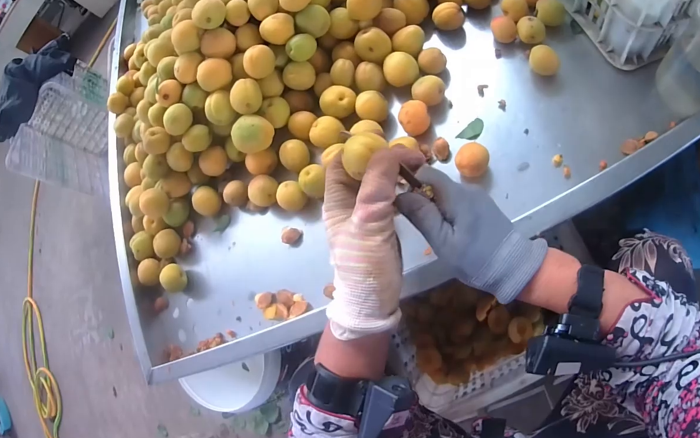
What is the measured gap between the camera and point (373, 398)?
25.6cm

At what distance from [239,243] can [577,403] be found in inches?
19.07

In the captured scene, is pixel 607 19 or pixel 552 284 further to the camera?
pixel 607 19

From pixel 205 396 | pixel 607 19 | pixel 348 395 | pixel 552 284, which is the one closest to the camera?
pixel 552 284

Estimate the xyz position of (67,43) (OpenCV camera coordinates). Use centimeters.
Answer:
(-212.6, -127.3, 182.0)

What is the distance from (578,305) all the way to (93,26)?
2587 mm

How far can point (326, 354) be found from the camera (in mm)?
285

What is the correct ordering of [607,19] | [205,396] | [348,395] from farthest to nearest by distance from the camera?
[205,396] > [607,19] > [348,395]

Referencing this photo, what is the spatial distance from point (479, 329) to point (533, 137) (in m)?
0.364

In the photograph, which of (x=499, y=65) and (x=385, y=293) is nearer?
(x=385, y=293)

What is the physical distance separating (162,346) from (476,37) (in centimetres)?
68.1

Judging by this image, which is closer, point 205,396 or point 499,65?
point 499,65

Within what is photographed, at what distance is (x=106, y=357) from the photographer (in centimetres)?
107.6

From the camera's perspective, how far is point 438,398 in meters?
0.555

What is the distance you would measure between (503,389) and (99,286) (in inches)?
54.80

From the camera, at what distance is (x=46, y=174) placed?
86.7cm

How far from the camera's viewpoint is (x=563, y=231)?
48.8 cm

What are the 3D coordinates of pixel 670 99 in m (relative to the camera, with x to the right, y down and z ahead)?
(0.413, -0.151, 0.308)

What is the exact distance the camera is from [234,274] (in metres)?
0.491

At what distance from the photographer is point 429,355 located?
614mm

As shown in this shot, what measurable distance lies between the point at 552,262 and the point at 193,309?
1.602 ft

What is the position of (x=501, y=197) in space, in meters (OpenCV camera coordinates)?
(0.173, -0.024, 0.388)

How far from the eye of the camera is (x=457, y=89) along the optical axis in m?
0.438
